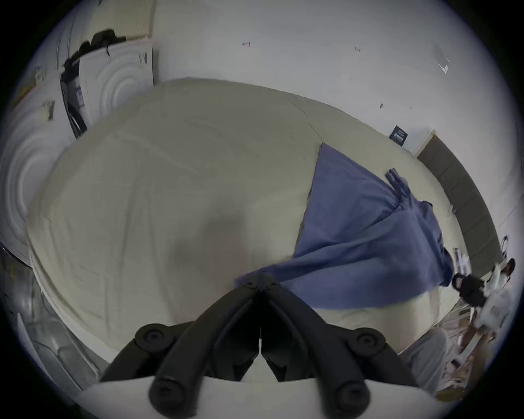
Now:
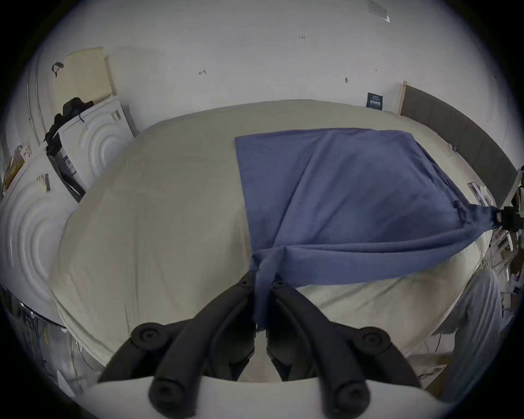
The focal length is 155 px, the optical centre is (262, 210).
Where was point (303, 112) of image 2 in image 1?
[331, 121]
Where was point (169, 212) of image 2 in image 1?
[175, 181]
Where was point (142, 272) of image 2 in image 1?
[130, 241]
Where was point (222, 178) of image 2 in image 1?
[241, 163]
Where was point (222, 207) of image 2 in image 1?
[234, 195]
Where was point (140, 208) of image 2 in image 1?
[142, 166]
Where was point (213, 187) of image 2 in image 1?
[229, 170]
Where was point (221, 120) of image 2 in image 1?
[250, 98]
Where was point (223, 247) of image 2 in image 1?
[228, 240]
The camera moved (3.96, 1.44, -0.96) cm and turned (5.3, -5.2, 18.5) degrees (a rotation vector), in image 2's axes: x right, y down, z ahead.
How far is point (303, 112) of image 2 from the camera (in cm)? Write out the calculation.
Match in image 1: (331, 121)
Lens distortion: too large to triangulate
Depth ≈ 56.2 cm
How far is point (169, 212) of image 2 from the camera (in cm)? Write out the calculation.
Match in image 1: (175, 181)
Lens distortion: too large to triangulate
Depth ≈ 23.1 cm
